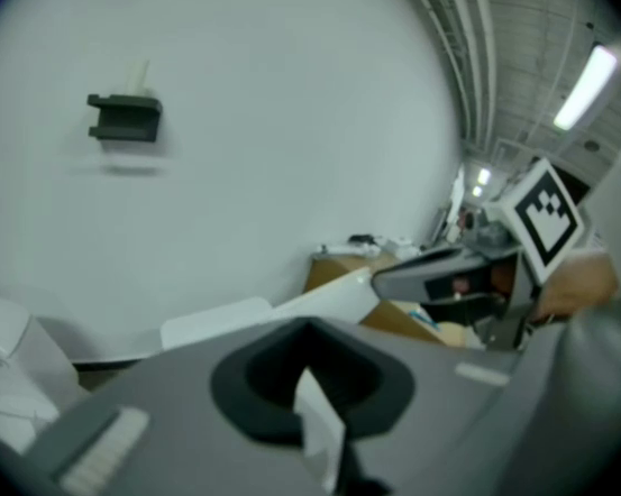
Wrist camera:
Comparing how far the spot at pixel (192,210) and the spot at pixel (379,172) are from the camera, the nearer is the spot at pixel (192,210).
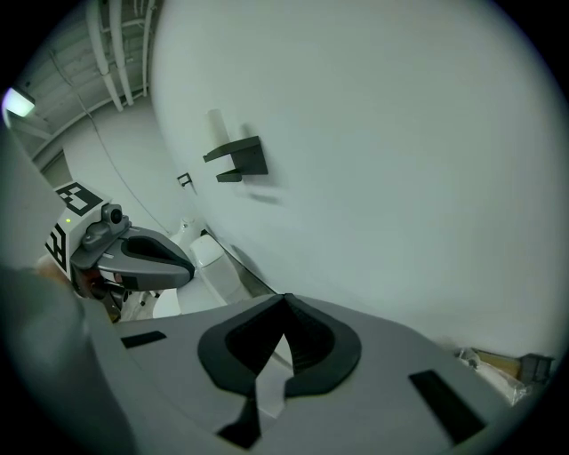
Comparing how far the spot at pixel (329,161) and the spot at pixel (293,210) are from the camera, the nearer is the spot at pixel (329,161).
